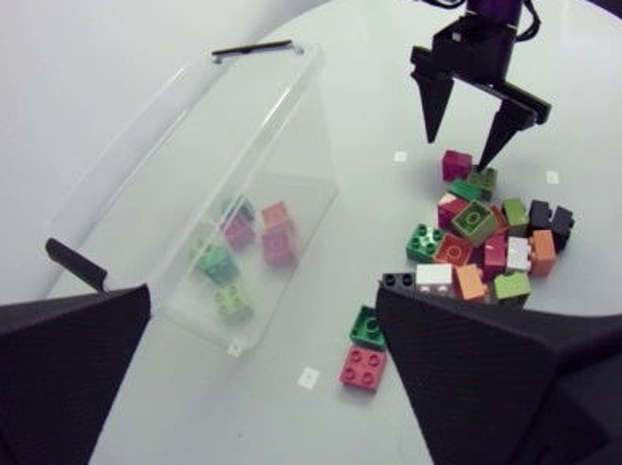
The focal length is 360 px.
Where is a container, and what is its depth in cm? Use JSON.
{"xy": [224, 125], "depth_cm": 46.5}
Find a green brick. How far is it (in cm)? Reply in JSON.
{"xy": [427, 235], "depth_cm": 32.4}
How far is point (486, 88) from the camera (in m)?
0.29
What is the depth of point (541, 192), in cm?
31.1
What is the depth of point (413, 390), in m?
0.08
